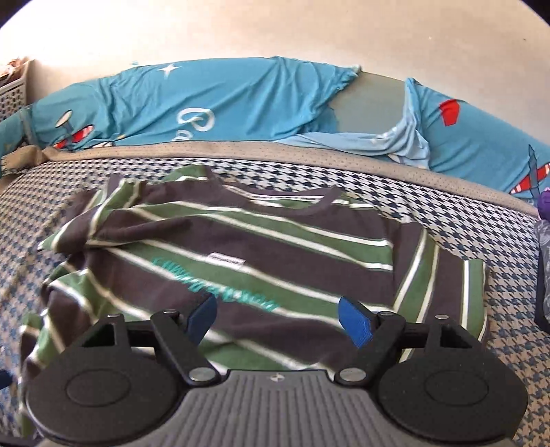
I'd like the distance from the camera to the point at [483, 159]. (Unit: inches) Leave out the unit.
15.1
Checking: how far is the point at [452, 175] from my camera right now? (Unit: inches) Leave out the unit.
16.1
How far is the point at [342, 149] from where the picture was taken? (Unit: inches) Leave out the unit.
16.0
